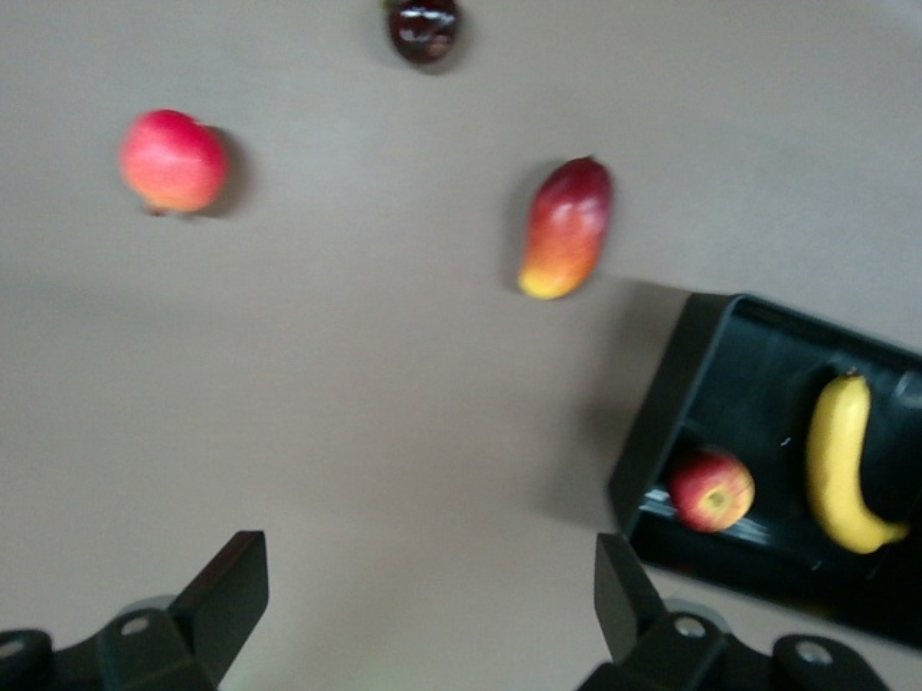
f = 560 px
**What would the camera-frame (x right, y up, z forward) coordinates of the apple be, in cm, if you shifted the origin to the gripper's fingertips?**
[22.8, -6.1, 32.5]

